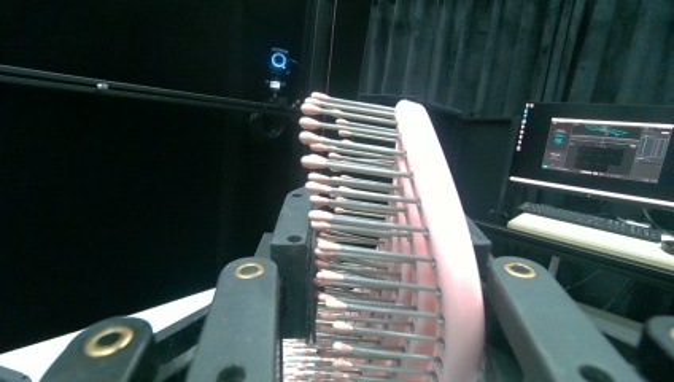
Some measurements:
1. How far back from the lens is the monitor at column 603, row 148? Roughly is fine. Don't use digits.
One hundred thirty-one centimetres.
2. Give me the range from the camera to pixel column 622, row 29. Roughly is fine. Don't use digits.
One hundred fifty-nine centimetres.
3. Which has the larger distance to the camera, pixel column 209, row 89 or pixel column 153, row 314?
Pixel column 209, row 89.
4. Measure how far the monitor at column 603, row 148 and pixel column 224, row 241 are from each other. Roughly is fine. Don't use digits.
One hundred fifty-four centimetres.
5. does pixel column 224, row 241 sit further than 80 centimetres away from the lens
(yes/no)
Yes.
